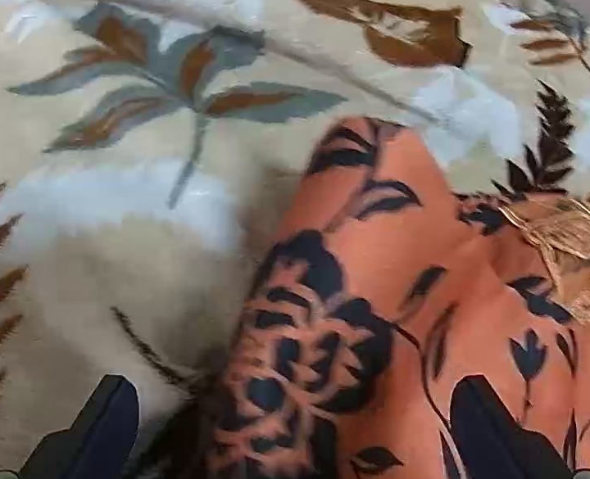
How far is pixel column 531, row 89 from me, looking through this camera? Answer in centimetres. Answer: Estimated at 31.3 centimetres.
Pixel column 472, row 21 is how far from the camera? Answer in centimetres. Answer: Its depth is about 34.9 centimetres.
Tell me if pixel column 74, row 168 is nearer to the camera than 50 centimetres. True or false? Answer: true
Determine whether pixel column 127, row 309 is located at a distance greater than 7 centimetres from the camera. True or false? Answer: true
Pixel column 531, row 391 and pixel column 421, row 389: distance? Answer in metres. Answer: Close to 0.064 metres.
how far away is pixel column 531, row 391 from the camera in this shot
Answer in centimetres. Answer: It's 17.8 centimetres away.
